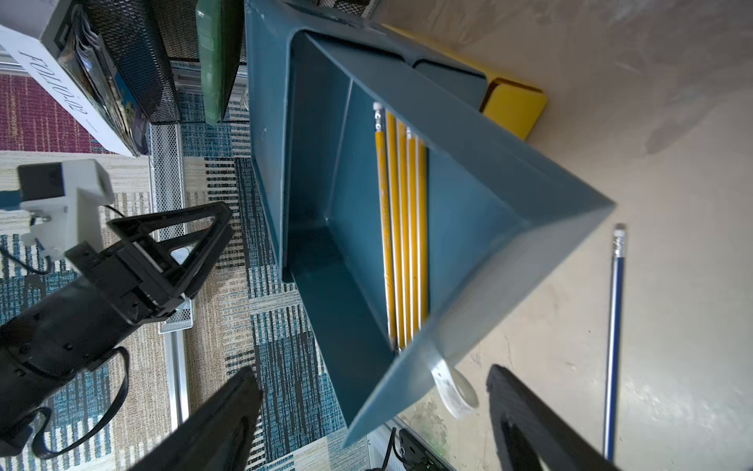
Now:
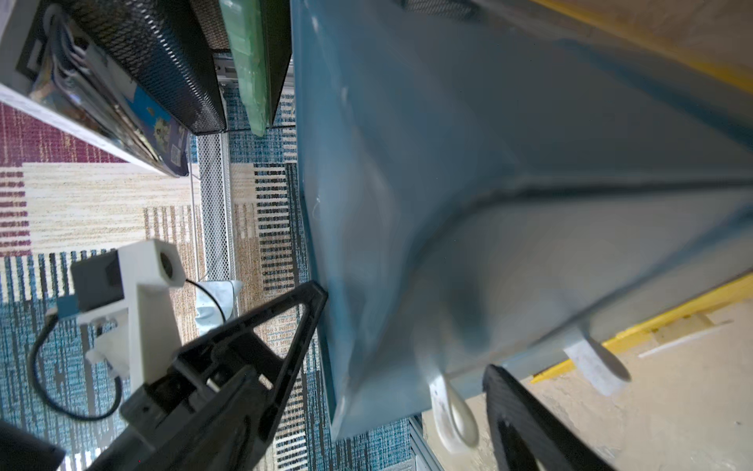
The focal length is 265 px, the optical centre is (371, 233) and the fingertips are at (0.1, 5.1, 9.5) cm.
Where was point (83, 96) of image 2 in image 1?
[93, 64]
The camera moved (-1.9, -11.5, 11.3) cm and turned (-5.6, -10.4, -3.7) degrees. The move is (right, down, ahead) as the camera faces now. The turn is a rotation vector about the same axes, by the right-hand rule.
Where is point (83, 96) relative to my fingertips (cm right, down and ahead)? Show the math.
In image 1: (93, 64)
Lens distortion: small
Corrected for the turn = (93, 64) rotated by (5.6, 10.4, 3.7) degrees = (175, 40)
Parallax in x = 175 - 83 = 92 px
Pixels from centre = 175 - 371 = -196 px
Depth = (focal length * move right - pixels from centre * move ahead) / parallax = (265 * (-1.9) - (-196) * 11.3) / 92 = (-503.5 - (-2214.8)) / 92 = 1711.3 / 92 = 18.6 cm
Right of the camera ≈ -20.3 cm
Down from the camera ≈ -9.0 cm
Offset = (right, down, depth) - fingertips = (-20.3, -9.0, 18.6) - (0.1, 5.1, 9.5) = (-20.4, -14.1, 9.1) cm
Would closing now pinch that exact spot? no
